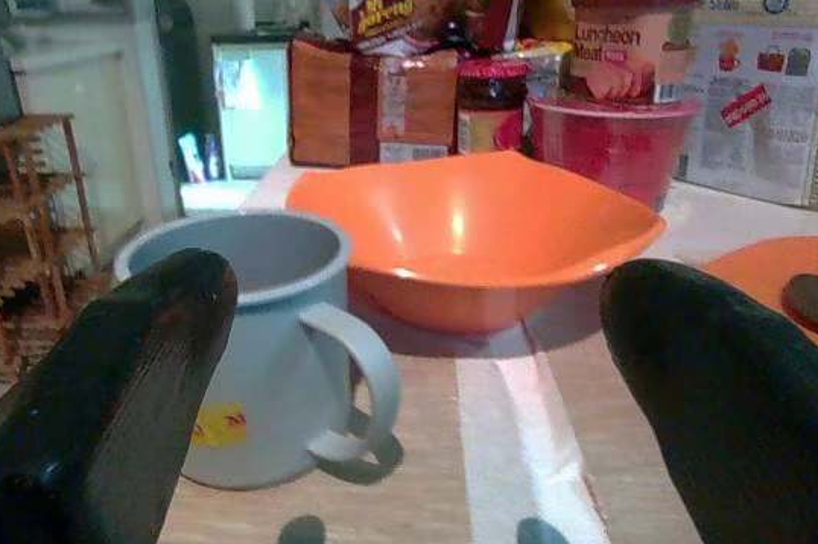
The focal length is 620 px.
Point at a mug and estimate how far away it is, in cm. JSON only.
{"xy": [254, 339], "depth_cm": 19.8}
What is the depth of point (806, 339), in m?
0.071
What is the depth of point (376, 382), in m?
0.190
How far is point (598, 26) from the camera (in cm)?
46.0
